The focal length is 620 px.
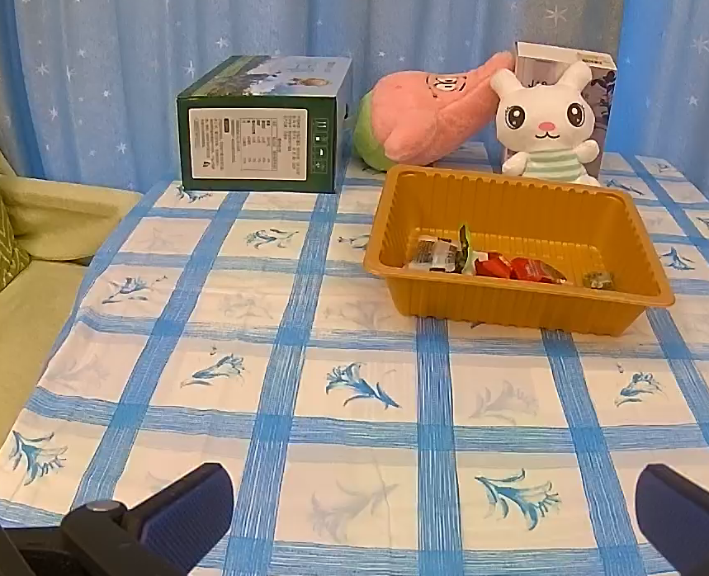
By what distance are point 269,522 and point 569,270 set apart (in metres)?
0.43

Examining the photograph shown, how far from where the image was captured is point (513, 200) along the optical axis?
0.68 m

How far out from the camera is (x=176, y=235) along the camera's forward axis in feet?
2.30

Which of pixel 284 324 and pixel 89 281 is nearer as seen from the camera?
pixel 284 324

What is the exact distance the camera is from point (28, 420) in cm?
44.2

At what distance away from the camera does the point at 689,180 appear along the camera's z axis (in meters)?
0.98

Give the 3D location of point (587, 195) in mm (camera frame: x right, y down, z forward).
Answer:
(261, -107, 658)

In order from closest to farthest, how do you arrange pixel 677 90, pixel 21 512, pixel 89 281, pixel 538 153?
pixel 21 512 < pixel 89 281 < pixel 538 153 < pixel 677 90

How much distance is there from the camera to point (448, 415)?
18.49 inches

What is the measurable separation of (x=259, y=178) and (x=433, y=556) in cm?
55.9

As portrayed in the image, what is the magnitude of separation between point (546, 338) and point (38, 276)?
3.783 feet

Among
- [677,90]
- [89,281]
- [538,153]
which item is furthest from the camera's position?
[677,90]

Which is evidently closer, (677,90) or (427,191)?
(427,191)

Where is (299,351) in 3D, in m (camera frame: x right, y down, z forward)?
(-0.049, 0.055, 0.533)

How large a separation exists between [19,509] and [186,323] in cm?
24.1

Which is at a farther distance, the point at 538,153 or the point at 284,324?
the point at 538,153

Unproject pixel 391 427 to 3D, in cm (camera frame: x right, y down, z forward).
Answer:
(2.7, 10.6, 45.8)

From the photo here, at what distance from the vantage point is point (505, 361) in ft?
1.71

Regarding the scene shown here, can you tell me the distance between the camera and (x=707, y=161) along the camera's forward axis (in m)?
0.95

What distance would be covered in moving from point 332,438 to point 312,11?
87.6 cm

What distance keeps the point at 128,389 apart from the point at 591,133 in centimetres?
61.7

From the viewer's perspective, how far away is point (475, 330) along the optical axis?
55.9cm

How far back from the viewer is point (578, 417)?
1.518ft
